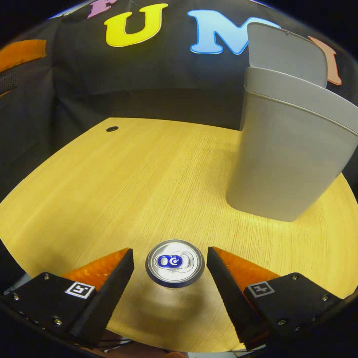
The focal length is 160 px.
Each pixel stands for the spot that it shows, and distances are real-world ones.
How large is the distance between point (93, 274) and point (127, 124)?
2.018 ft

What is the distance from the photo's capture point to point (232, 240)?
0.231 m

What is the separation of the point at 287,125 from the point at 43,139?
0.993 m

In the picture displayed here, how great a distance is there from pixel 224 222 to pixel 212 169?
15.5 cm

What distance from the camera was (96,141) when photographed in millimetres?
486

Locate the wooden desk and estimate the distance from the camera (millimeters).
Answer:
[129,184], 330 millimeters

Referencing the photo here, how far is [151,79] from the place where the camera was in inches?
19.29

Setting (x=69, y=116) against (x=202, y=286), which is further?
(x=69, y=116)

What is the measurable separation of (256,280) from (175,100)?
0.616m

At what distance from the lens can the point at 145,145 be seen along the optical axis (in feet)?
1.485

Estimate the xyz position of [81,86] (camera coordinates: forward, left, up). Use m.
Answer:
(0.504, 0.438, 0.493)

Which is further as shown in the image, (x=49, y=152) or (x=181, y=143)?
(x=49, y=152)

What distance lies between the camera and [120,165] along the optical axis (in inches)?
14.94

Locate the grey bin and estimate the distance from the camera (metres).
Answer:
[289,148], 0.170 metres

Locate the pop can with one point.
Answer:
(174,262)

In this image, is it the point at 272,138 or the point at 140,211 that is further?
the point at 140,211

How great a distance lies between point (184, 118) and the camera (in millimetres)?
569

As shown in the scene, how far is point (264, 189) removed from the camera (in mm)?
225

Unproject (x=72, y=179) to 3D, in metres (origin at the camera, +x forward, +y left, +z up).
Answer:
(0.342, 0.274, 0.000)

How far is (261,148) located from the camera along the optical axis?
18.9 cm
